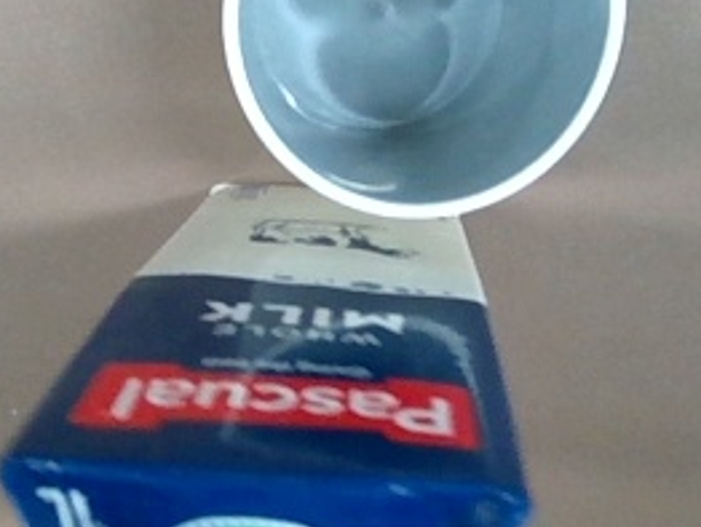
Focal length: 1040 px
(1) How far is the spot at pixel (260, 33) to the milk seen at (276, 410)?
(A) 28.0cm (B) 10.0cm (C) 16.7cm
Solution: (C)
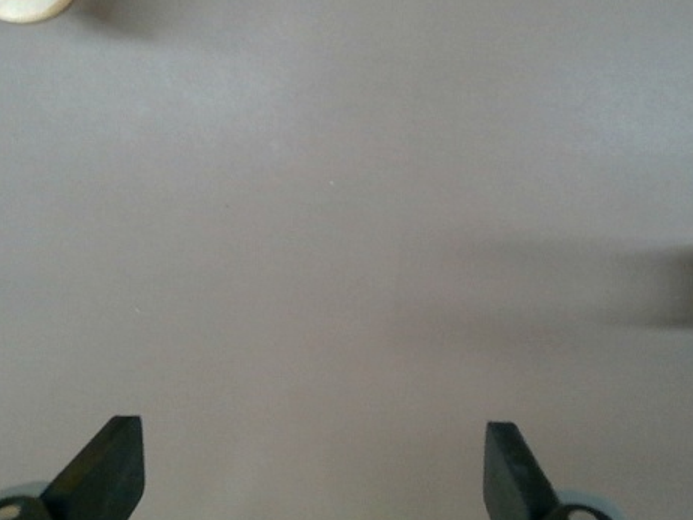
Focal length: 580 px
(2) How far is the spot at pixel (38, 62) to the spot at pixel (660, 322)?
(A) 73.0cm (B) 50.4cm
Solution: (A)
